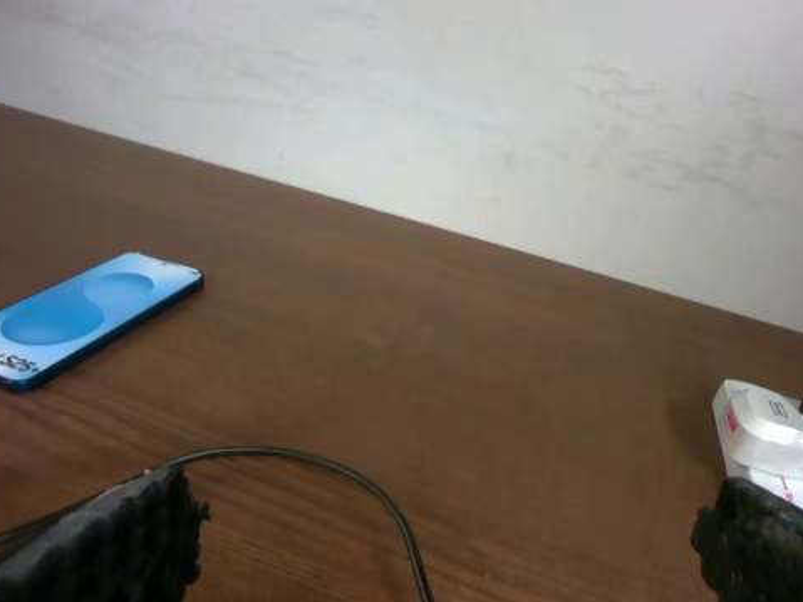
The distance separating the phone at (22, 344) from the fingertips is 0.36 m.
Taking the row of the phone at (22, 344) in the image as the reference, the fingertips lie below it.
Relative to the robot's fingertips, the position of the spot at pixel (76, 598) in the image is lower.
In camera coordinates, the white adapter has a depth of 0.33 m.
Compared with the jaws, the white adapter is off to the right.
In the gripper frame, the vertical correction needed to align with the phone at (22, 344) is 0.09 m down.
